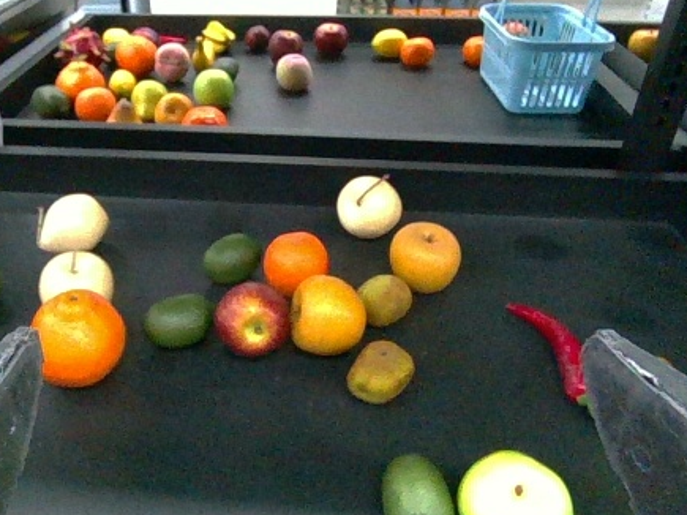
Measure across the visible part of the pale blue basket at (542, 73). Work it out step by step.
Physical span ~ 24.6 cm
Edges: (484, 43), (613, 43)
Span in the image = 613 - 484 = 129 px
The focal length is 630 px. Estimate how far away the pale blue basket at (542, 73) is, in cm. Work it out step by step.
Depth = focal length * physical span / span in the image = 630 * 24.6 / 129 = 120.1 cm
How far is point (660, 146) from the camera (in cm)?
93.8
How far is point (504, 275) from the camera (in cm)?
81.2
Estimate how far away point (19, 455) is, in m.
0.093
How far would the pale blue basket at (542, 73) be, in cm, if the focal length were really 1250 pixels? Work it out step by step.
Depth = focal length * physical span / span in the image = 1250 * 24.6 / 129 = 238.4 cm
